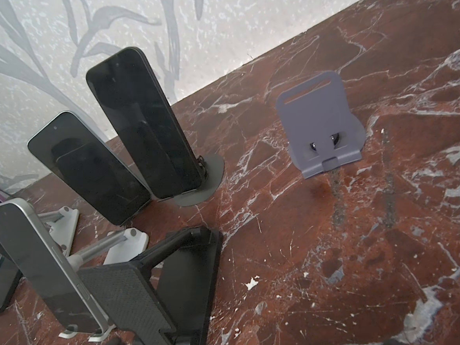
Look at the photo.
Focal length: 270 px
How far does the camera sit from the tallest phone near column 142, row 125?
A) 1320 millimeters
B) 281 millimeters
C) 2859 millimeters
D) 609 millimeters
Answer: B)
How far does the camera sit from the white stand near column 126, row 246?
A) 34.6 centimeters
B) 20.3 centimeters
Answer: A)
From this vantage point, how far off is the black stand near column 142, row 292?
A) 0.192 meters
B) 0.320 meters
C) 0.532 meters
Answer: A)
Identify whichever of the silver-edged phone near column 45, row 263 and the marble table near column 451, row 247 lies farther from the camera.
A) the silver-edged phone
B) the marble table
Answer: A)
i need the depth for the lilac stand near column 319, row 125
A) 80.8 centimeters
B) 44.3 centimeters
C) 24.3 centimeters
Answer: C)
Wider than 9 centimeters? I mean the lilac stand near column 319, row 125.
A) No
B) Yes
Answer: A)
